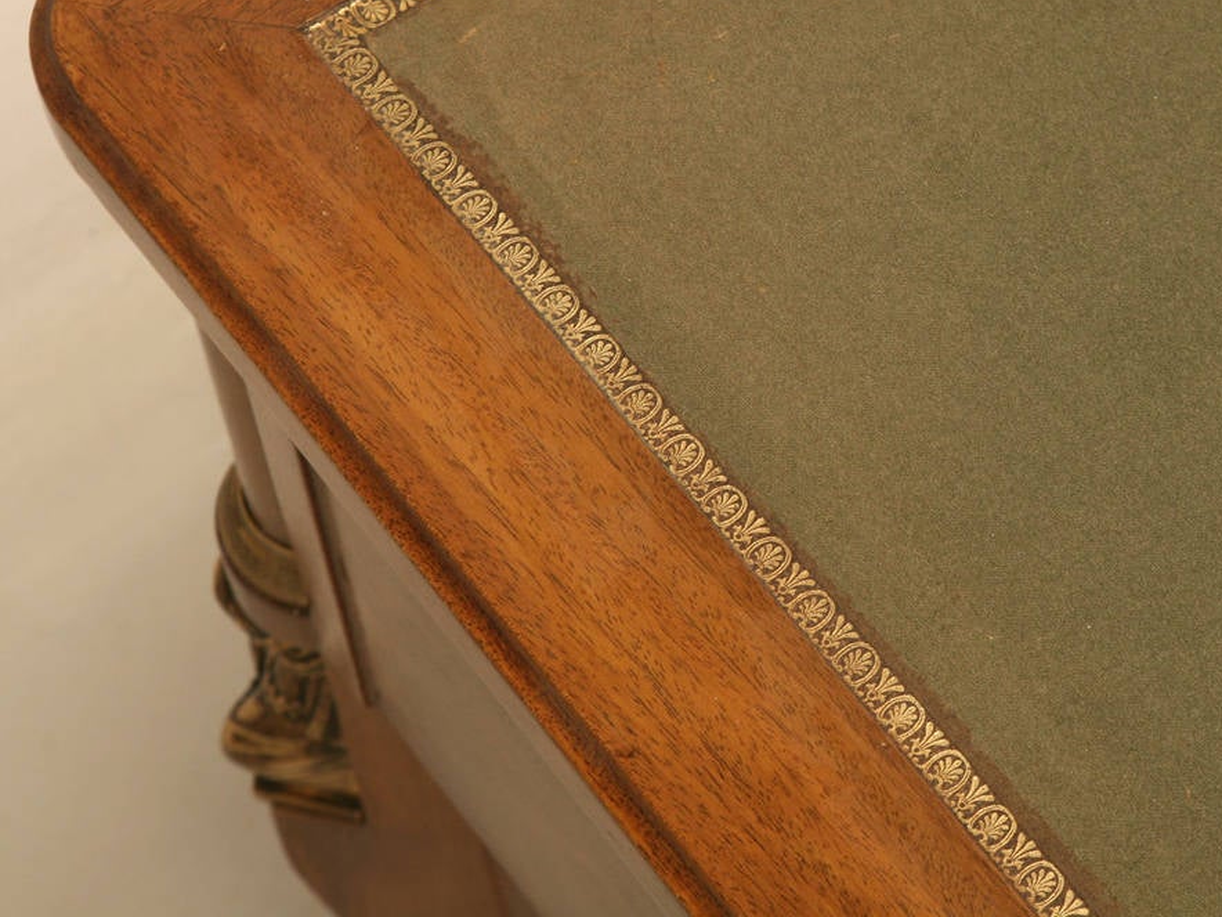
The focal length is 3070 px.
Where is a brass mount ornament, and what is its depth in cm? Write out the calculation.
Location: (279, 678)
Edge pixels: (231, 469), (315, 813)
Size in pixels = sqrt((315 - 231)^2 + (813 - 469)^2) = 354 px
Physical size: about 13.0 cm
Distance = focal length * physical size / size in pixels = 3070 * 13.0 / 354 = 112.7 cm
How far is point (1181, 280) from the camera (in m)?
0.828
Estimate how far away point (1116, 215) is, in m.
0.836
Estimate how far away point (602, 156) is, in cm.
83.5
